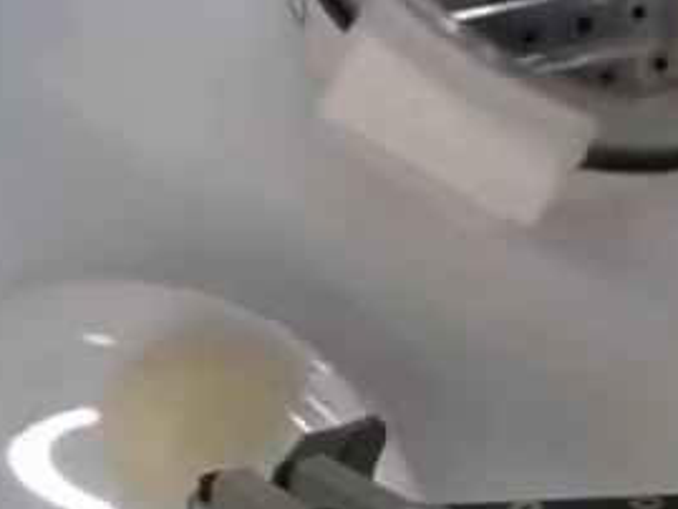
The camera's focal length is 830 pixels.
[request] Report the depth value at the spot at <187, 187>.
[reply] 45.9 cm.
[request] Tell me: the spot at <485, 240> or the spot at <656, 137>, which is nearer the camera?
[reply] The spot at <656, 137>.
[request] Report the depth value at the spot at <616, 326>.
[reply] 46.2 cm.
[request] depth of the spot at <197, 97>
[reply] 46.4 cm.
[request] Between the spot at <61, 250> and the spot at <117, 306>, how far is it?
[reply] 4.4 cm.
[request] Please report the distance between the lens and the spot at <61, 250>.
[reply] 45.1 cm.
